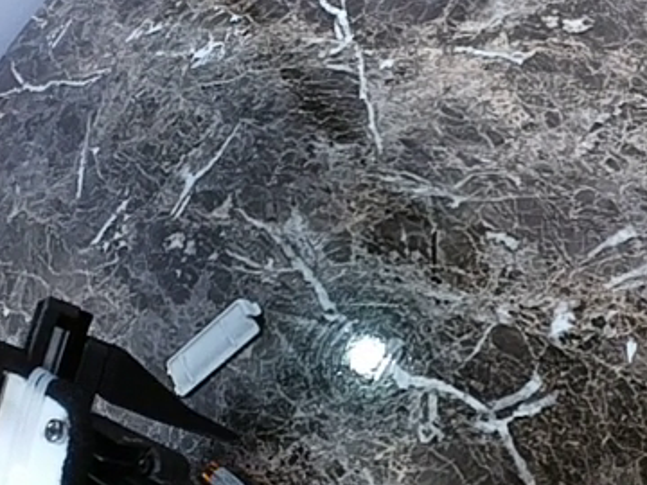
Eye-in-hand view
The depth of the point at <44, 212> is 44.8 cm.
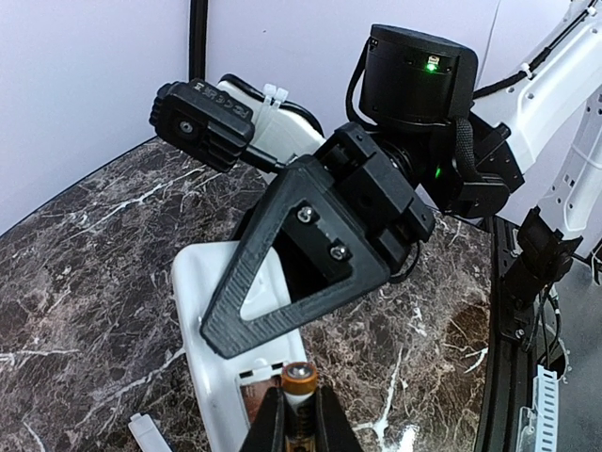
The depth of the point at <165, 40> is 59.0 cm.
